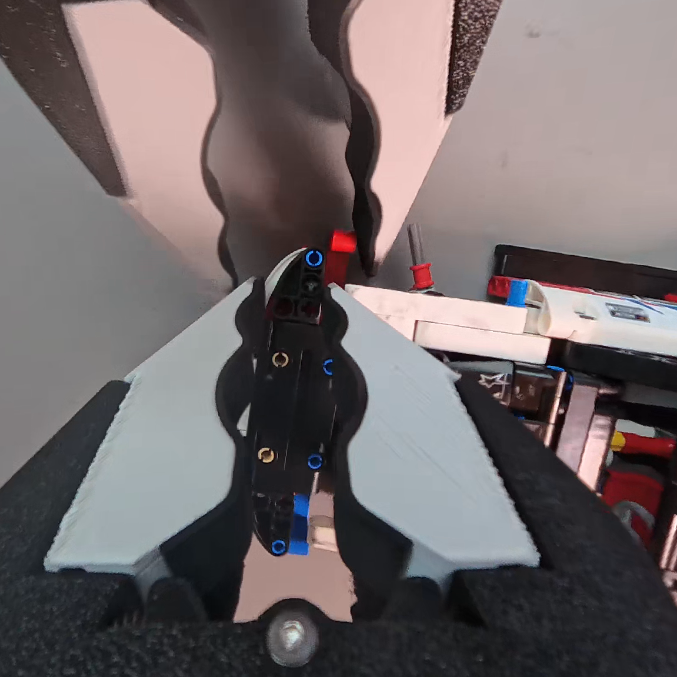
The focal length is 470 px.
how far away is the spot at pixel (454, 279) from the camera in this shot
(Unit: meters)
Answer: Maybe 0.187 m.
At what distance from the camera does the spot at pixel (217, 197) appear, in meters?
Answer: That's 0.124 m.
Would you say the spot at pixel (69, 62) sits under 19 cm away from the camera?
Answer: Yep.
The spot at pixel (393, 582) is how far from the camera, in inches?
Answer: About 2.9 in.
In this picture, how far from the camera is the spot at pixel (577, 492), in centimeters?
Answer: Its depth is about 7.6 cm.
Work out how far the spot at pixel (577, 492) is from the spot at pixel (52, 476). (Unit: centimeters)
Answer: Just about 8.1 cm.
